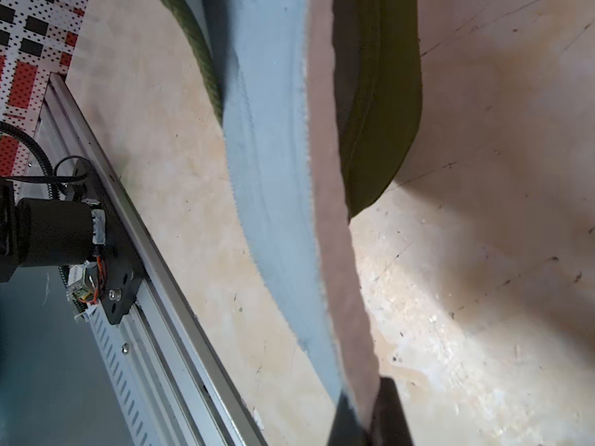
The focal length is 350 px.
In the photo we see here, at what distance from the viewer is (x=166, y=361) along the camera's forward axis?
32.8 centimetres

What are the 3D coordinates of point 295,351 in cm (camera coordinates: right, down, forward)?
(0.1, 7.7, 22.8)

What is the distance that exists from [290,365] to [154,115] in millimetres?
275

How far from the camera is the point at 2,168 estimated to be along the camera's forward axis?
2.143 feet

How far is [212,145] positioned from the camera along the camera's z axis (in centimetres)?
30.7

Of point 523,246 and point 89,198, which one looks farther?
point 89,198

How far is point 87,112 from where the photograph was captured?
50.3 centimetres

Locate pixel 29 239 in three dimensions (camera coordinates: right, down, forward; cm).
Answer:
(-23.7, 1.3, 37.0)

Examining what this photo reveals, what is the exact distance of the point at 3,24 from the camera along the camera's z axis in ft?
1.81

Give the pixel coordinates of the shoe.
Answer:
(381, 71)

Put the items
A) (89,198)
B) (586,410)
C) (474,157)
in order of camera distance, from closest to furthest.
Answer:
(586,410) < (474,157) < (89,198)

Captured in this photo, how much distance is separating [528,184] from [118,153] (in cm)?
42.0

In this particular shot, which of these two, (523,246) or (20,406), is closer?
(523,246)

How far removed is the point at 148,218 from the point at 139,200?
0.091 feet

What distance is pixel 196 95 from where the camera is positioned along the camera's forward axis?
0.33m

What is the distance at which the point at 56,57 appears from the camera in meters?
0.60

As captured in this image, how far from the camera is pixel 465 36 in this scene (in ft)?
0.52

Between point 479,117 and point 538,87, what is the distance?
1.07 inches

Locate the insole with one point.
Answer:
(275, 125)
